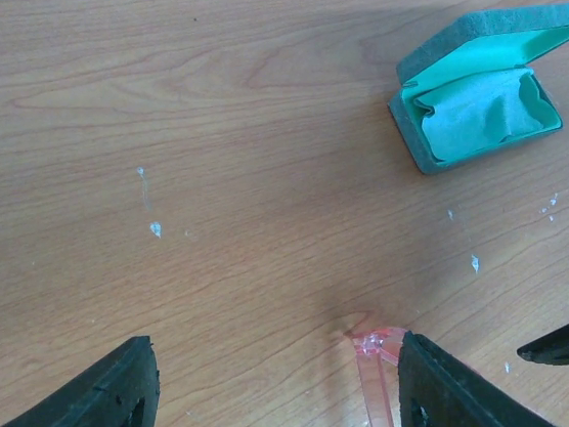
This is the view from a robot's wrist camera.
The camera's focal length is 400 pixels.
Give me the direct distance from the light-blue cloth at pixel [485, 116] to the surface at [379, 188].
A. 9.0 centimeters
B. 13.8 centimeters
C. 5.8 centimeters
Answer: B. 13.8 centimeters
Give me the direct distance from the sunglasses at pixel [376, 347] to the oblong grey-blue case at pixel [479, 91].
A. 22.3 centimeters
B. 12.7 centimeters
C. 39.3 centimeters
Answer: A. 22.3 centimeters
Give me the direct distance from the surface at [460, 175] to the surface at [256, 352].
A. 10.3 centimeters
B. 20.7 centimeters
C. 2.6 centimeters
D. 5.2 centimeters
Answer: B. 20.7 centimeters
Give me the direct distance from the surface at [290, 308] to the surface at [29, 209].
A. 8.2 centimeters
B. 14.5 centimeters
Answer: B. 14.5 centimeters
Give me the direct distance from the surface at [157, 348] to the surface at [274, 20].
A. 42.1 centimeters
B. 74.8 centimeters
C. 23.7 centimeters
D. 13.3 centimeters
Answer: C. 23.7 centimeters
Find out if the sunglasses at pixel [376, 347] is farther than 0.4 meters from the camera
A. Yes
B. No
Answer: B. No
